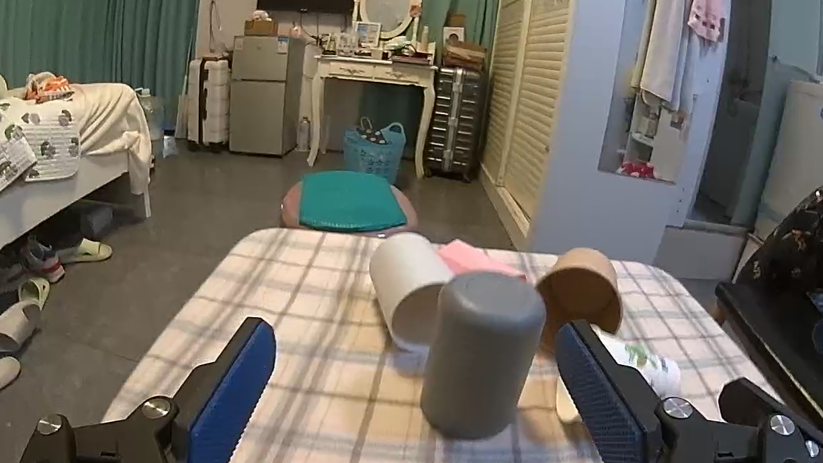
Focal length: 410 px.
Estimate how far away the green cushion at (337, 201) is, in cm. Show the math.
Physical size ≈ 18.5 cm
Opposite edges: (300, 201), (397, 201)
Size in the image = 397 - 300 = 97 px
Depth = focal length · physical size / size in the image = 410 · 18.5 / 97 = 78.2 cm
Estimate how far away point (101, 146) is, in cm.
117.6
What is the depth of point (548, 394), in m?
0.30
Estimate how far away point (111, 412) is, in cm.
20.8
